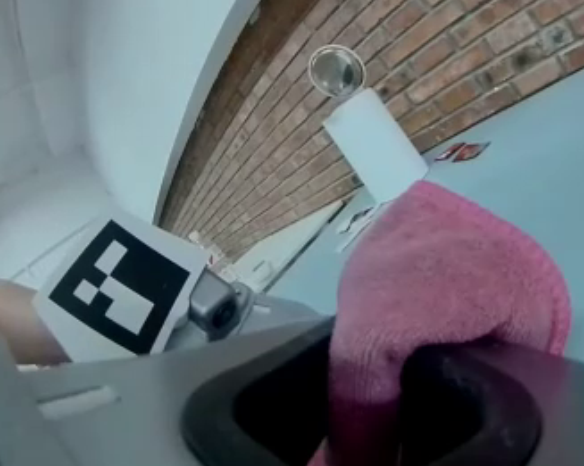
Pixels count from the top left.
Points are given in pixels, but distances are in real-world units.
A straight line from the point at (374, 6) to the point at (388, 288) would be 720 mm long.
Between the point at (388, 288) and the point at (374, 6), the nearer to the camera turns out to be the point at (388, 288).
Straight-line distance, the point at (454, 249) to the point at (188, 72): 1146 mm.
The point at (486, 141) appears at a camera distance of 390 mm.
